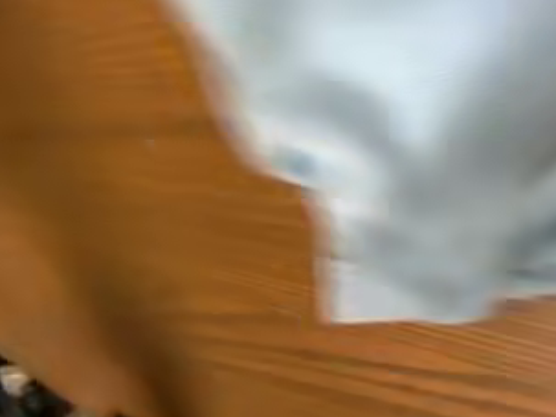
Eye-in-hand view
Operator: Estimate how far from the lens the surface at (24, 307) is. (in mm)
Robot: 540
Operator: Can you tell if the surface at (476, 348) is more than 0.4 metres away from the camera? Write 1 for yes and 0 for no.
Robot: 0
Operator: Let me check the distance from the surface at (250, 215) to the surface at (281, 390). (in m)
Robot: 0.108
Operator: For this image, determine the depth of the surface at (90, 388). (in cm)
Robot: 55.0
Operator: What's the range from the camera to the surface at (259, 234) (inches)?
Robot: 8.8
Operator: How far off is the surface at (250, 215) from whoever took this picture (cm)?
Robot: 22.0
